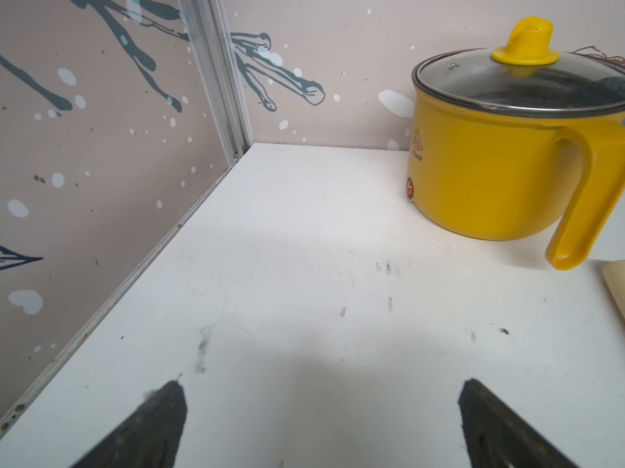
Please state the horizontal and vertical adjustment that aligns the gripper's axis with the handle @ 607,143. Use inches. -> Right 6.8in / up 2.3in.
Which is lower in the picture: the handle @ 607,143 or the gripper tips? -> The gripper tips.
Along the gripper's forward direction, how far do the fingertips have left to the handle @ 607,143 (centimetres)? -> Approx. 11.0cm.
